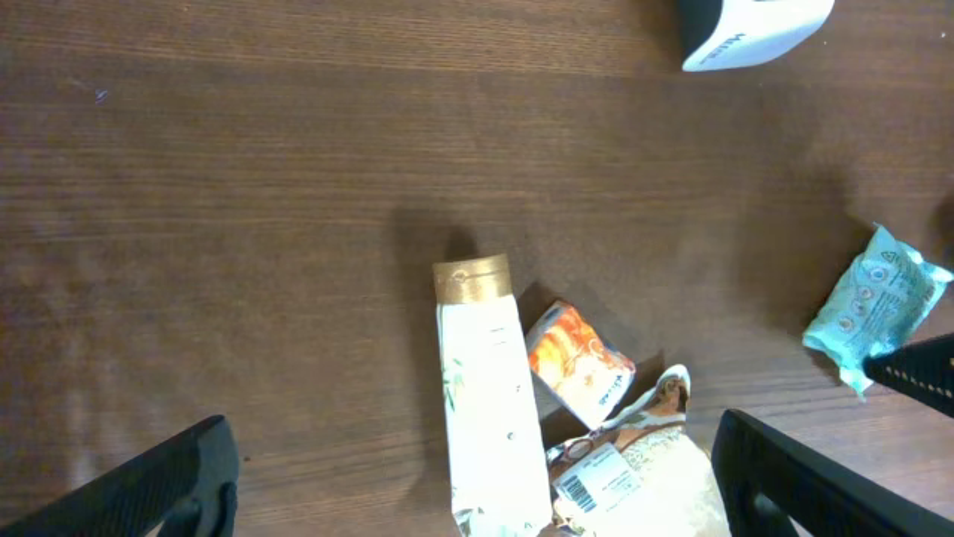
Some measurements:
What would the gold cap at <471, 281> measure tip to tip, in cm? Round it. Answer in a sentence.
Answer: The longest measurement of the gold cap at <471, 281> is around 4 centimetres.
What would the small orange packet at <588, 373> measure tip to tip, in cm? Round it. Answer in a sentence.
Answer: The longest measurement of the small orange packet at <588, 373> is around 8 centimetres.
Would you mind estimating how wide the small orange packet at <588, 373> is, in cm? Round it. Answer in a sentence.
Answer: For the small orange packet at <588, 373>, the width is 5 centimetres.
